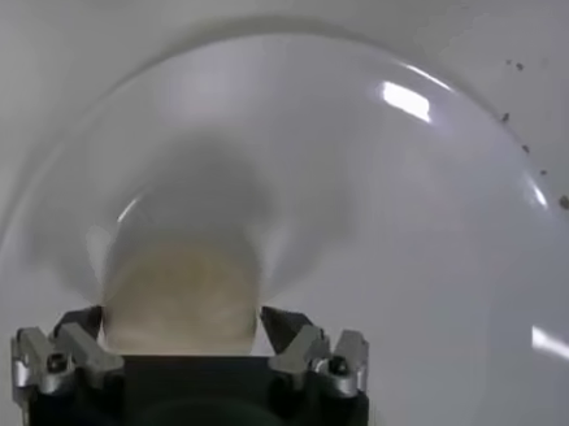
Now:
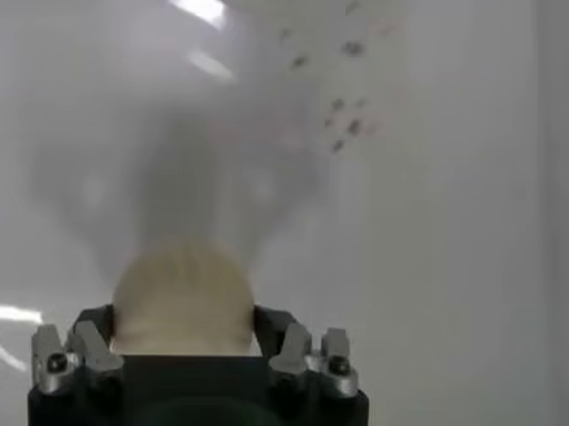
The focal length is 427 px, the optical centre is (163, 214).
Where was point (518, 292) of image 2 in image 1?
out of view
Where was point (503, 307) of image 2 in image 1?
out of view
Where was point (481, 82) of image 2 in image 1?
out of view
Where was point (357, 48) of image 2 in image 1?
out of view
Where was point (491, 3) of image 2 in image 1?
out of view
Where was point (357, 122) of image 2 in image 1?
out of view
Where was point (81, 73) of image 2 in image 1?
[280, 157]
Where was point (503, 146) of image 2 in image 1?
out of view
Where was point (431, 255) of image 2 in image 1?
out of view
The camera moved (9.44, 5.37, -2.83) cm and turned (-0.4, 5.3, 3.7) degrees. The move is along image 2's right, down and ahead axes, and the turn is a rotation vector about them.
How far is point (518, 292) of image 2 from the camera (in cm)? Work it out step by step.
Match in image 1: out of view, so can't triangulate
Depth ≈ 31.7 cm
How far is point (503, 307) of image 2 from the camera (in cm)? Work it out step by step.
Match in image 1: out of view, so can't triangulate
Depth ≈ 31.6 cm
